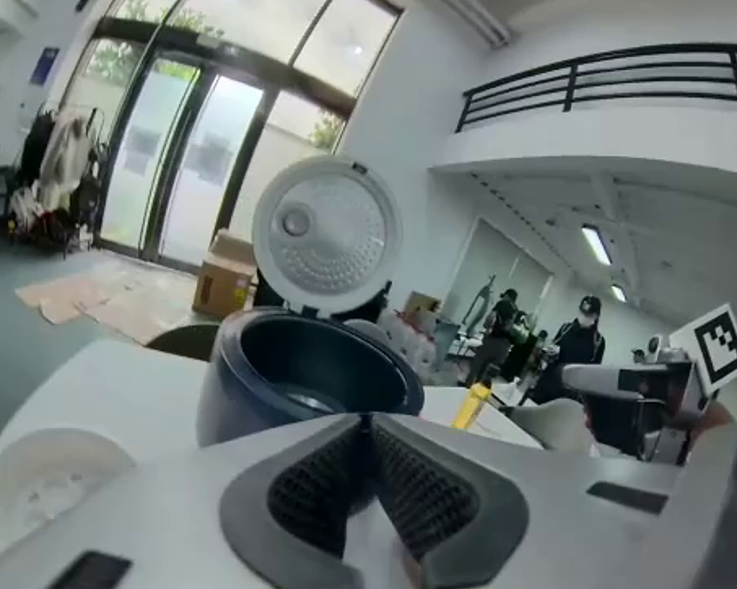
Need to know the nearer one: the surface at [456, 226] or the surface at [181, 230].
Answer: the surface at [181, 230]
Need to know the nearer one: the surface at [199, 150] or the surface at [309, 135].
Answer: the surface at [199, 150]
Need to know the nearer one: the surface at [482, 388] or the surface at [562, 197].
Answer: the surface at [482, 388]
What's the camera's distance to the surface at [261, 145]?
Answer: 295 cm
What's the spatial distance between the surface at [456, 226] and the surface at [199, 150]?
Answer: 423 cm
